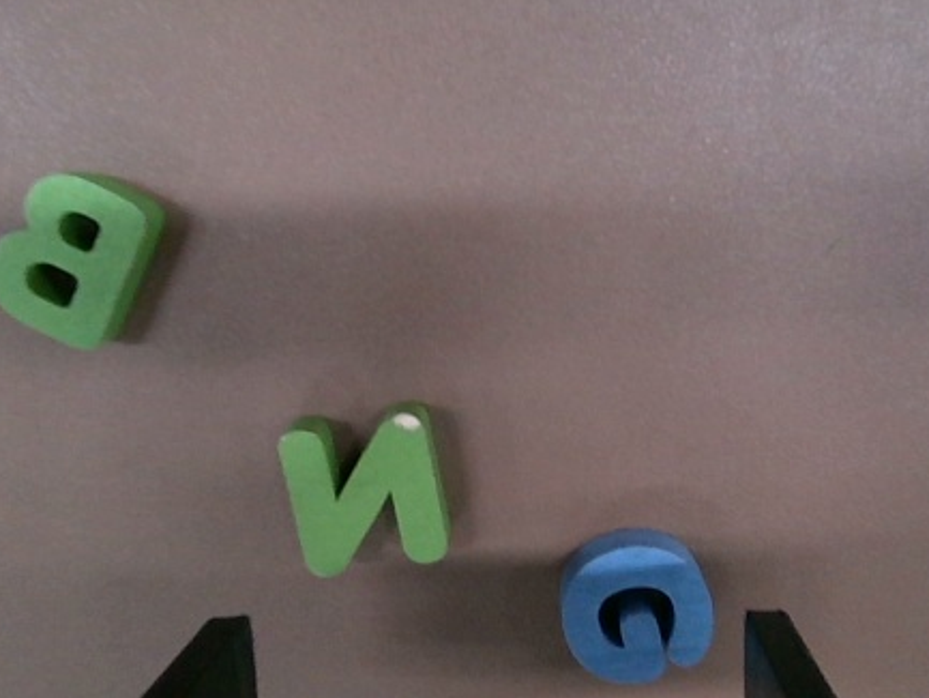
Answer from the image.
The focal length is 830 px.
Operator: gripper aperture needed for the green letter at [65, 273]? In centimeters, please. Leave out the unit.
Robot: 2.3
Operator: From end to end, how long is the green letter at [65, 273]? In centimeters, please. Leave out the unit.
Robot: 3.2
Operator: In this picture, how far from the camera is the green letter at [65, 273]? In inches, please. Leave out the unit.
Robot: 6.4
